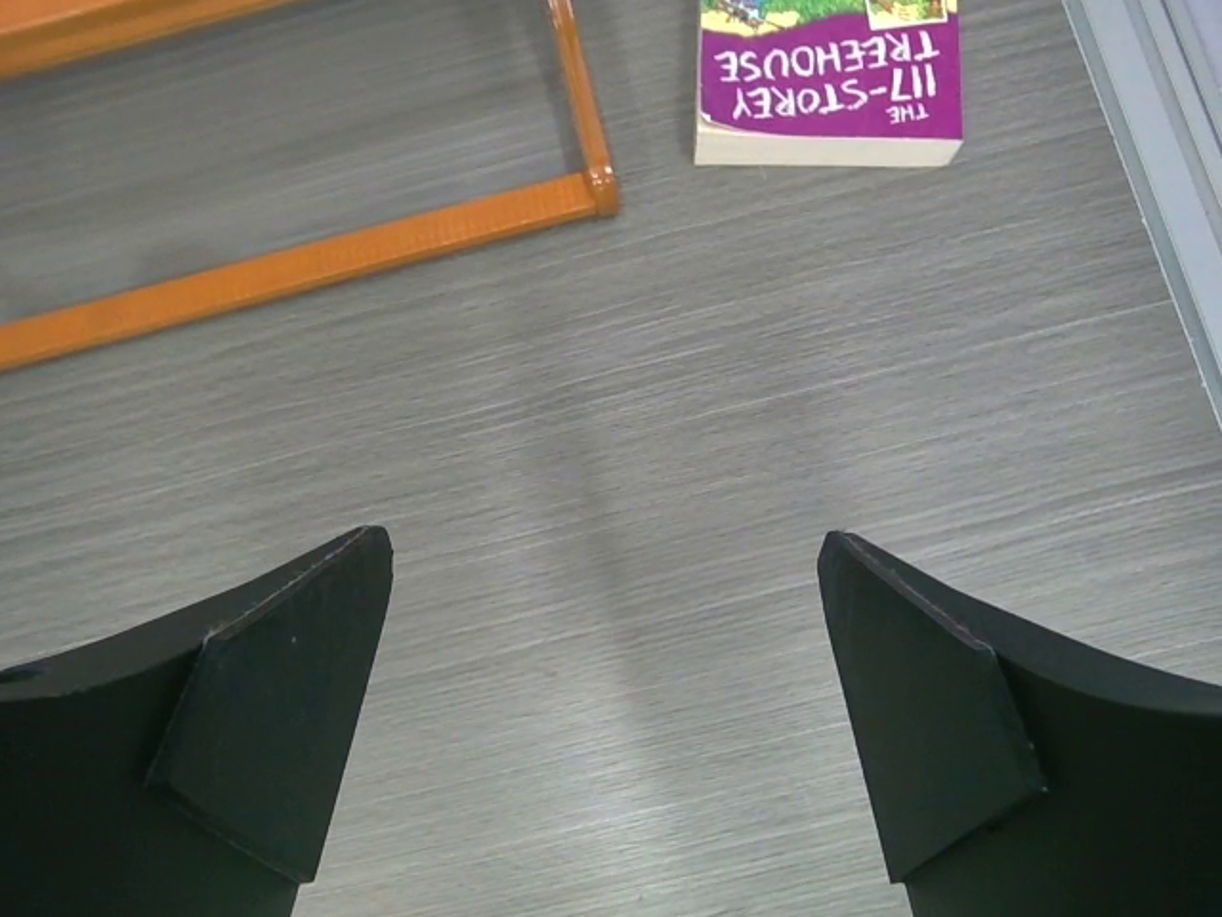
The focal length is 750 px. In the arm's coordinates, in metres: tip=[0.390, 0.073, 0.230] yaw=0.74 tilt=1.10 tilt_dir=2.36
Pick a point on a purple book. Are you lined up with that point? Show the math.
Purple book: pixel (808, 81)
Where the gripper would land, going straight down: (650, 591)
Offset right in the image ≈ 0.081 m
Offset up in the image ≈ 0.244 m
Image right, in the arm's axes = (cos(yaw), sin(yaw)) = (cos(0.74), sin(0.74)) = (0.738, 0.674)
Image up, in the arm's axes = (-sin(yaw), cos(yaw)) = (-0.674, 0.738)
Move = offset right × image right + offset up × image up = 0.081 × (0.738, 0.674) + 0.244 × (-0.674, 0.738) = (-0.105, 0.235) m
Target = tip + move = (0.390, 0.073) + (-0.105, 0.235) = (0.285, 0.308) m
Distance to move = √((-0.105)² + 0.235²) = 0.257 m
Lined up (within 0.02 m)? 0.257 ≥ 0.02, so no
